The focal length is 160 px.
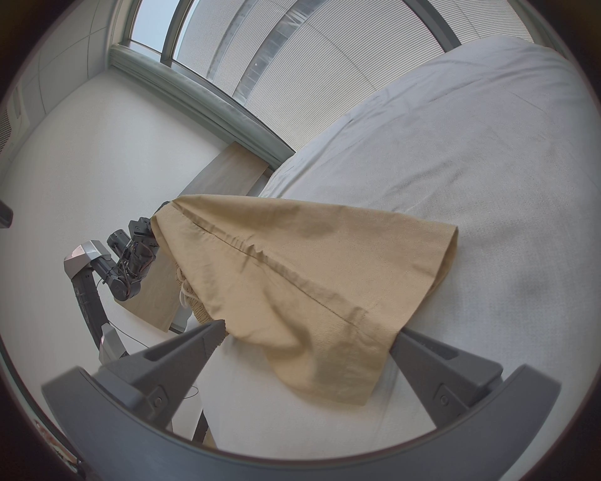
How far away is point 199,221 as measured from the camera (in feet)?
0.724

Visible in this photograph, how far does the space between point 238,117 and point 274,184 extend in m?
0.681

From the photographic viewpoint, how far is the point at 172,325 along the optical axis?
75.5 cm

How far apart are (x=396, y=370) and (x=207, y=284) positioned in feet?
0.666

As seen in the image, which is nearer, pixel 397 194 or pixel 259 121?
pixel 397 194

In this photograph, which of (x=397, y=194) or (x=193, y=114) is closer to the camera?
(x=397, y=194)

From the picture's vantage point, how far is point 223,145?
1262mm

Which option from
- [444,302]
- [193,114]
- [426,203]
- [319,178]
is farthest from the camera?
[193,114]

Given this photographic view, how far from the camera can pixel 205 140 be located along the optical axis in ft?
3.799

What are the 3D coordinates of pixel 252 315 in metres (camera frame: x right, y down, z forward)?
(-0.047, 0.073, 0.148)

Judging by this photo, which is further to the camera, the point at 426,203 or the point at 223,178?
the point at 223,178

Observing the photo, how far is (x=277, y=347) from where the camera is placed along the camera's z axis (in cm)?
12.4

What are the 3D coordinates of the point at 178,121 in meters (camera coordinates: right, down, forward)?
(-1.077, -1.062, 1.016)

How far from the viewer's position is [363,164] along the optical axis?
29.7 cm

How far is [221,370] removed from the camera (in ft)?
0.889

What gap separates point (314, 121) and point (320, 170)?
0.906 m

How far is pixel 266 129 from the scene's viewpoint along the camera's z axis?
3.904 feet

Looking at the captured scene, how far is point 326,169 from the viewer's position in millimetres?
451

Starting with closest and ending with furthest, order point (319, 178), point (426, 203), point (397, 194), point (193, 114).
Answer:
1. point (426, 203)
2. point (397, 194)
3. point (319, 178)
4. point (193, 114)

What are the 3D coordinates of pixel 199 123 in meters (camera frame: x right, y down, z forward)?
(-0.924, -1.073, 1.131)

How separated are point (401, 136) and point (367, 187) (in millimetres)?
143

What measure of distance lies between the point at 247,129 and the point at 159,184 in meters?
0.788

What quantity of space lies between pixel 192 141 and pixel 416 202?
5.285 feet
